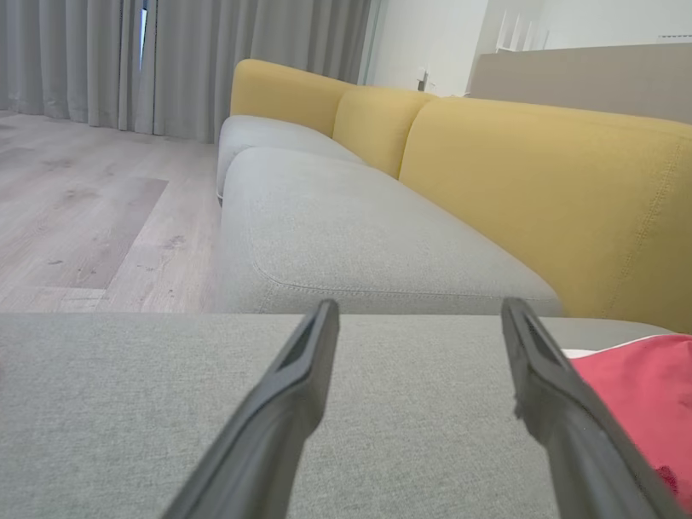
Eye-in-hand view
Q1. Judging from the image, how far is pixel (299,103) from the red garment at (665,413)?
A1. 2.63 m.

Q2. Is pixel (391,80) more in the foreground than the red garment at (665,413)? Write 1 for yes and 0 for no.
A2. 0

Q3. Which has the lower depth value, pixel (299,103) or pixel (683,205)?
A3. Pixel (683,205).

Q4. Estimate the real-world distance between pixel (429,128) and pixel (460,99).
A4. 0.14 m.

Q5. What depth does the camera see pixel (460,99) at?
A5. 1.37 m.

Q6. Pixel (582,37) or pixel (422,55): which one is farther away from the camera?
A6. Pixel (422,55).

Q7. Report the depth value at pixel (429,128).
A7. 1.45 m.

